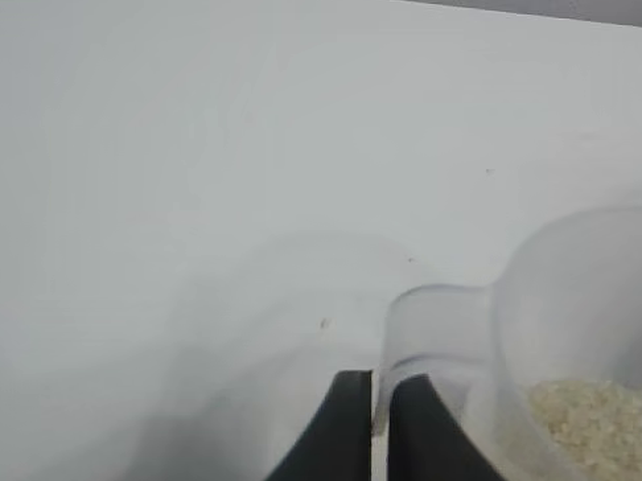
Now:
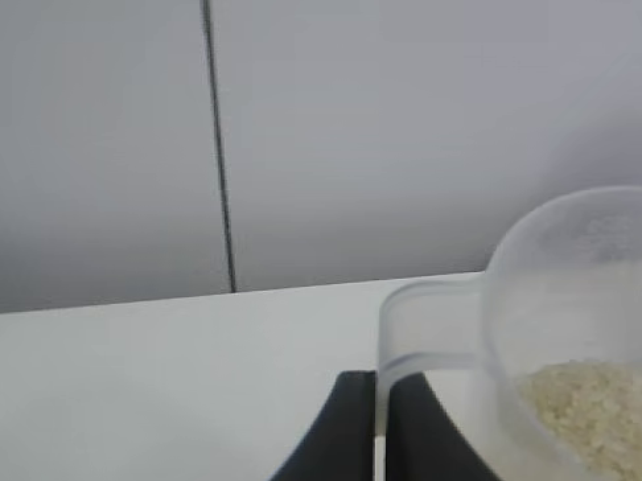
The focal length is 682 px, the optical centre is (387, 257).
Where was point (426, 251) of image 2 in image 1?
[587, 3]
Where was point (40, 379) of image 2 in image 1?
[102, 19]
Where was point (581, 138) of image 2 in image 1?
out of view
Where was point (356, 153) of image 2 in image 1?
out of view
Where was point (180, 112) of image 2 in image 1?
out of view
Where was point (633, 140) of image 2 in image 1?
out of view
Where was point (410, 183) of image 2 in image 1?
out of view
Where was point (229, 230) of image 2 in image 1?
out of view
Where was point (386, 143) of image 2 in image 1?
out of view
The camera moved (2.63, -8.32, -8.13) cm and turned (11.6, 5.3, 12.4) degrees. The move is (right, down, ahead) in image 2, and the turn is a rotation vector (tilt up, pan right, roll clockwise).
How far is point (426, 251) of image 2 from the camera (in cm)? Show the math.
In image 1: (587, 3)
Lens distortion: small
Corrected for the turn = (587, 3) rotated by (-11.6, -5.3, -12.4) degrees = (471, 126)
Disparity in y = 126 - 251 = -125 px
Pixels from centre = 126 - 257 = -131 px
Depth = (focal length * move down - pixels from centre * move ahead) / disparity = (682 * (-8.32) - (-131) * (-8.13)) / (-125) = (-5674.24 - 1065.03) / (-125) = -6739.27 / (-125) = 53.9 cm
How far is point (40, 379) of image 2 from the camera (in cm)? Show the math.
In image 1: (102, 19)
Lens distortion: small
Corrected for the turn = (102, 19) rotated by (-11.6, -5.3, -12.4) degrees = (8, 230)
Disparity in y = 230 - 379 = -149 px
Pixels from centre = 230 - 257 = -27 px
Depth = (focal length * move down - pixels from centre * move ahead) / disparity = (682 * (-8.32) - (-27) * (-8.13)) / (-149) = (-5674.24 - 219.51) / (-149) = -5893.75 / (-149) = 39.6 cm
